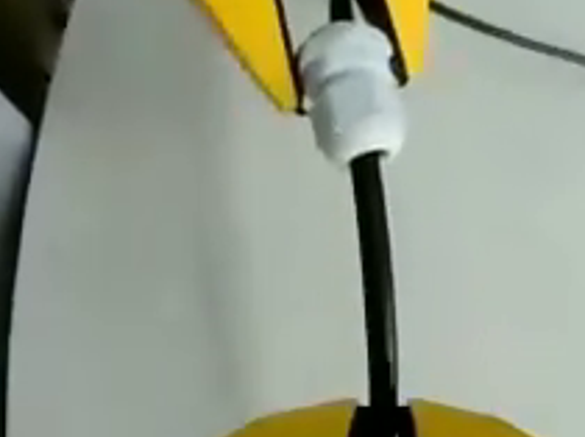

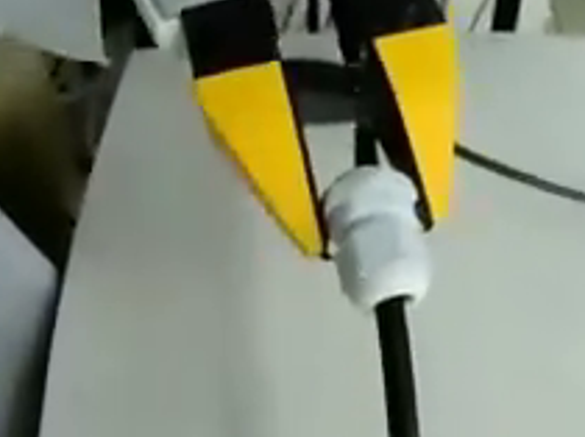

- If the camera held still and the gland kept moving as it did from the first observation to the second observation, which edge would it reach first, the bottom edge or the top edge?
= the bottom edge
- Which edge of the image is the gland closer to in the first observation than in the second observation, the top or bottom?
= top
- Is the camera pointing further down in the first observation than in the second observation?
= yes
